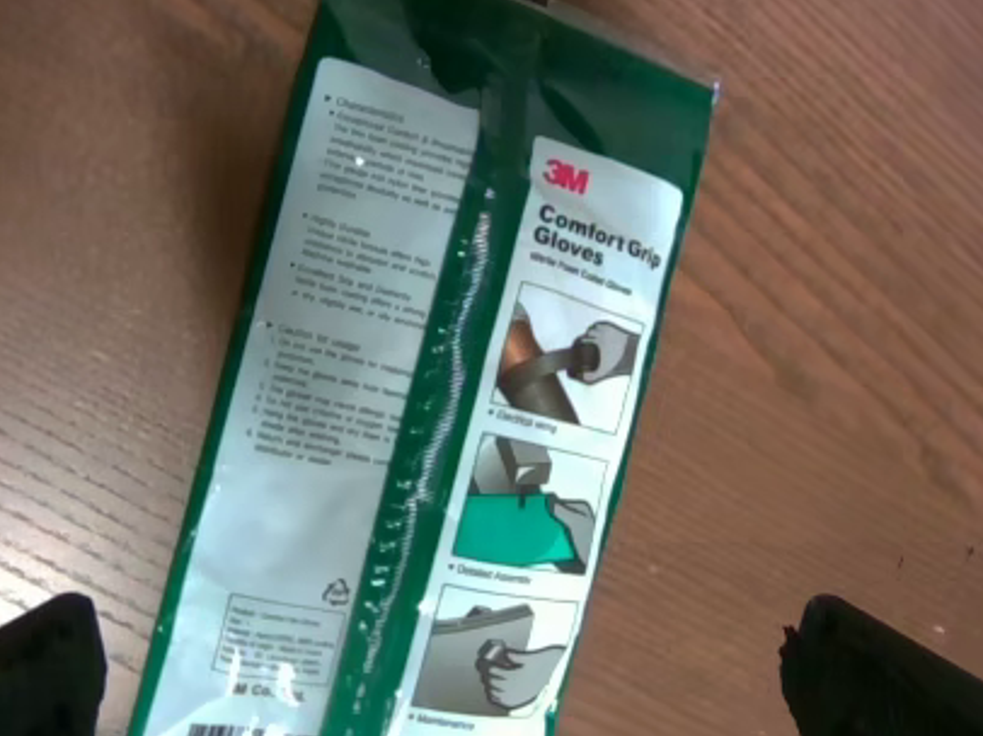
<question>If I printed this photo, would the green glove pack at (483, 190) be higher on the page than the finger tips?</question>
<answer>yes</answer>
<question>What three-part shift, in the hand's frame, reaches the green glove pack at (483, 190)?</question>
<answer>right by 1.2 centimetres, then up by 1.3 centimetres, then forward by 16.7 centimetres</answer>
